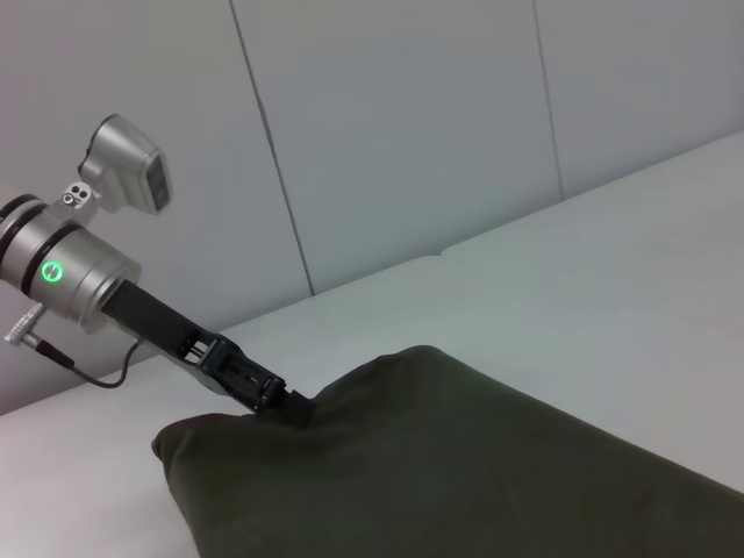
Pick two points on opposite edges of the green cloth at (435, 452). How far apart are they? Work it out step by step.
Actual size ≈ 32.1 cm
Opposite edges: (156, 452), (648, 452)
Apparent size = 648 - 156 = 492 px
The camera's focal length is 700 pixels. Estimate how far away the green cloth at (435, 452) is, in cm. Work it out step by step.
Distance = focal length · actual size / apparent size = 700 · 32.1 / 492 = 45.7 cm
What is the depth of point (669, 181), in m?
0.93
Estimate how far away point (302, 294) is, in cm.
85.2
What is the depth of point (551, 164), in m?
0.97
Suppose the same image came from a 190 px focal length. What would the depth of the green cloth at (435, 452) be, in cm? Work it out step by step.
Distance = focal length · actual size / apparent size = 190 · 32.1 / 492 = 12.4 cm
